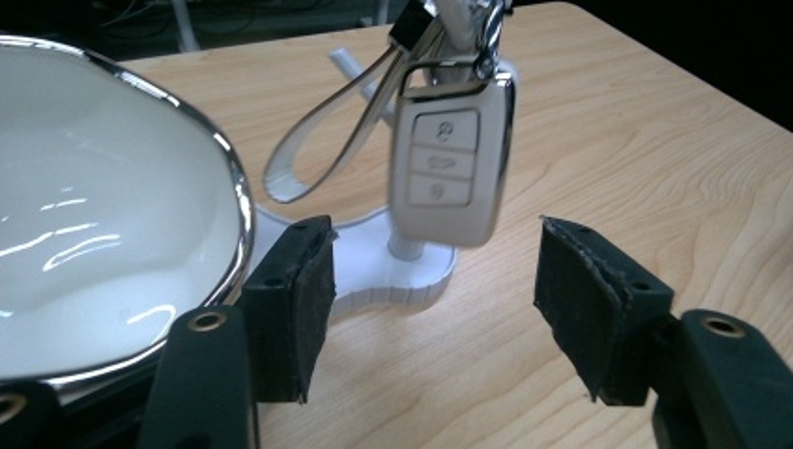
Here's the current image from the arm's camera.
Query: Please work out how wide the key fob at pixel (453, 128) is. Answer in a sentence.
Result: I'd put it at 0.038 m.
